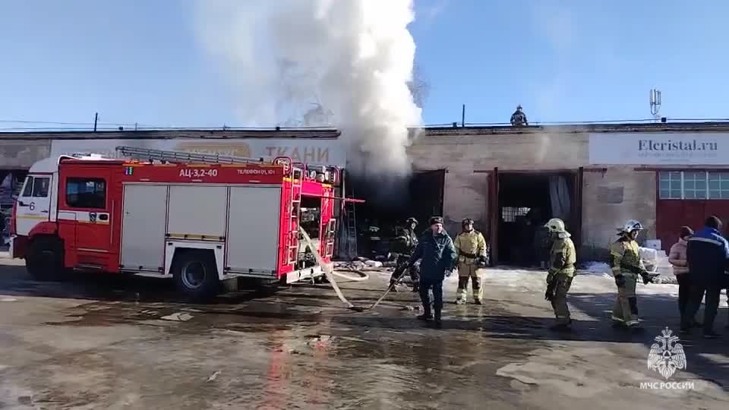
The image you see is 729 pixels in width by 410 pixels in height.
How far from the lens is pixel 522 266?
1652 centimetres

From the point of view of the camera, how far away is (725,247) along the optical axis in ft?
24.6

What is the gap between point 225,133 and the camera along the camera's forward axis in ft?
60.8

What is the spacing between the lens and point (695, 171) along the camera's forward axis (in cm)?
1597

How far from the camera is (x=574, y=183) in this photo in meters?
16.6

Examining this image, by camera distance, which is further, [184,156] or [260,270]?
[184,156]

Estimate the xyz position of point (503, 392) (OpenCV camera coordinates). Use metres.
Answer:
(1.28, 1.71, 4.93)

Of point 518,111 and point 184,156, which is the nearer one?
point 184,156

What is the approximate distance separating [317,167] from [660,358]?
693 cm

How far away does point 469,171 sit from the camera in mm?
16875

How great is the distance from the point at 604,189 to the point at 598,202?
443mm

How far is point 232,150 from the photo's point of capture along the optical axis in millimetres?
18469

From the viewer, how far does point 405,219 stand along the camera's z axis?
17.7 meters

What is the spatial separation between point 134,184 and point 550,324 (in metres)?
7.74

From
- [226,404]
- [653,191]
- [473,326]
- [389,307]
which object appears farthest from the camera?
[653,191]

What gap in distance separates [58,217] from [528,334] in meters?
9.12

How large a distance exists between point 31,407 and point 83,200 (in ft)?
23.3

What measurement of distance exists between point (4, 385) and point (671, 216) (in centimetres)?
1661

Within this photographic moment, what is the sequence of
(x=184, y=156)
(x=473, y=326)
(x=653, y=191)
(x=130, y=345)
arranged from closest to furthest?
1. (x=130, y=345)
2. (x=473, y=326)
3. (x=184, y=156)
4. (x=653, y=191)

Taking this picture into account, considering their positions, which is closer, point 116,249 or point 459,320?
point 459,320

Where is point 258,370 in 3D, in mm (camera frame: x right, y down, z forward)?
(-1068, 1666, 5430)

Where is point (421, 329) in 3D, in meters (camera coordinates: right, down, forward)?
(0.80, 1.76, 7.57)

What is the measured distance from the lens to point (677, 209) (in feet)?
52.2
